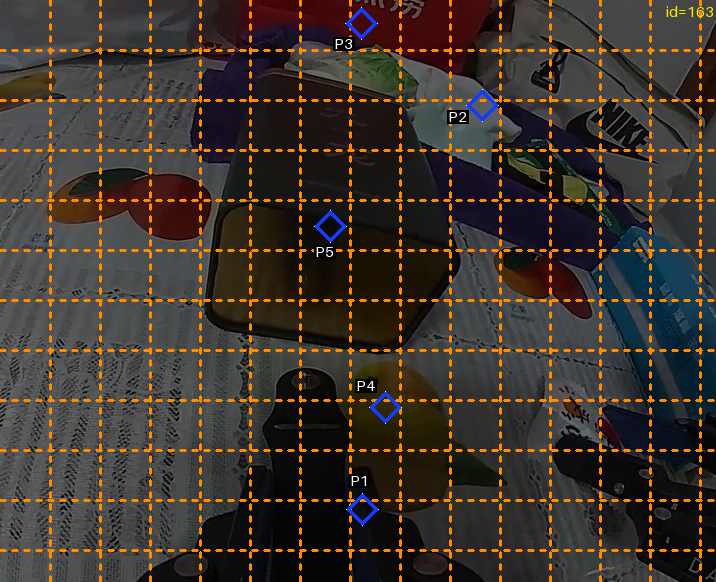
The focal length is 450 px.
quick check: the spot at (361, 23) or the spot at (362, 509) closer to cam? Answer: spot at (362, 509)
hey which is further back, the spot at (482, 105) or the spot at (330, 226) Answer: spot at (482, 105)
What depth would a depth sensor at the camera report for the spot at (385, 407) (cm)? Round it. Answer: 17
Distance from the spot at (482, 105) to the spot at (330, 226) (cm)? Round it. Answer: 24
